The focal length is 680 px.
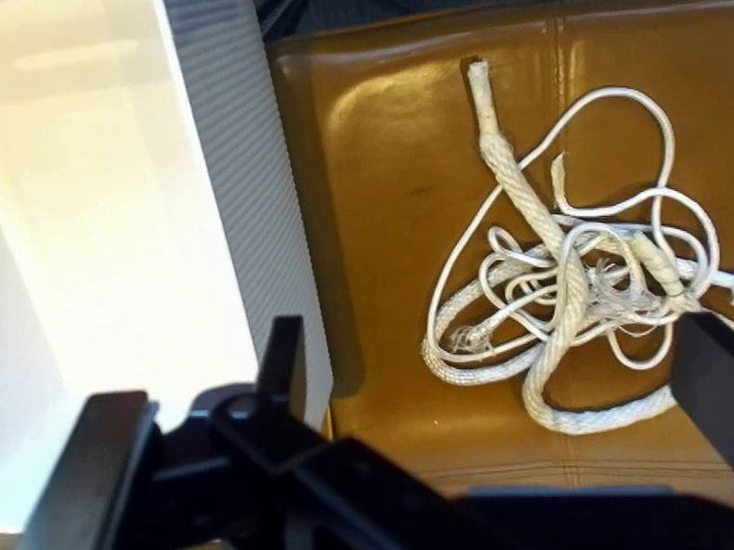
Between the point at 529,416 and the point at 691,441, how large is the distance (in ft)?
0.48

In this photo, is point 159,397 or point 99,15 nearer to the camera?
point 99,15

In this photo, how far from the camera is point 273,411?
11.5cm

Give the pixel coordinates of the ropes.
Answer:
(572,292)

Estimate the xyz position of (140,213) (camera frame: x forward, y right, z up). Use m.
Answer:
(0.566, -0.188, 0.051)

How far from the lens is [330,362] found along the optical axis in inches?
23.69

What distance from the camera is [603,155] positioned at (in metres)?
0.52

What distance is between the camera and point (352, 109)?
51.4 cm

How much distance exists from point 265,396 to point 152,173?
1.530ft

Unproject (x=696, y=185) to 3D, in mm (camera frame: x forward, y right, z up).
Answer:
(518, 252, 68)

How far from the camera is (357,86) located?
506mm

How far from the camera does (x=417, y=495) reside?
0.09 meters

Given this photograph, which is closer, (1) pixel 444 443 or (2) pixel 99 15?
(2) pixel 99 15

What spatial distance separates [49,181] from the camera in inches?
22.19

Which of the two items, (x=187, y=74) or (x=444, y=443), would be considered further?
(x=444, y=443)

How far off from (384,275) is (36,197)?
0.30 meters

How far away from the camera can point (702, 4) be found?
46.8 cm

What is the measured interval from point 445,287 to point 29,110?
36.2cm
